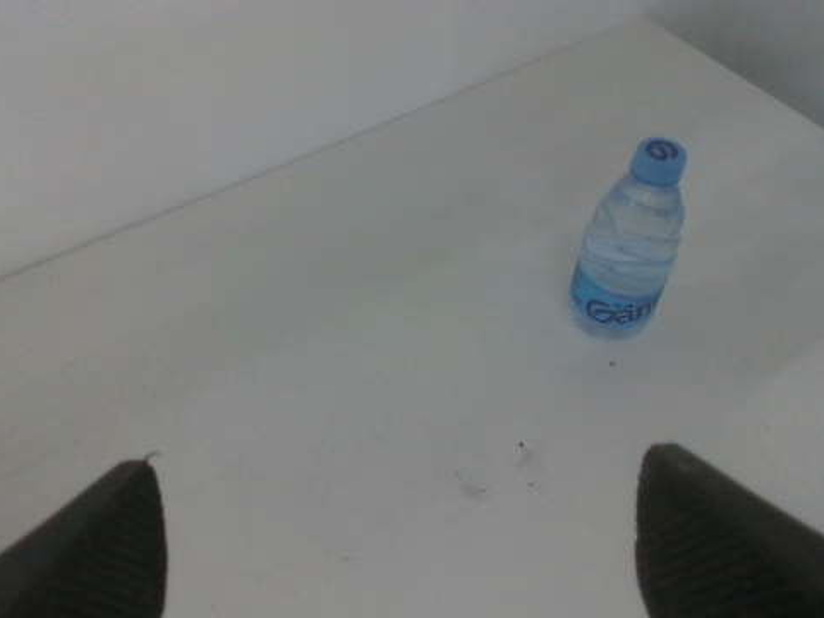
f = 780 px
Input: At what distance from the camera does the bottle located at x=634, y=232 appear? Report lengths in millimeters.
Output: 504mm
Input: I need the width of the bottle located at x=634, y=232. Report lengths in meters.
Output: 0.058m
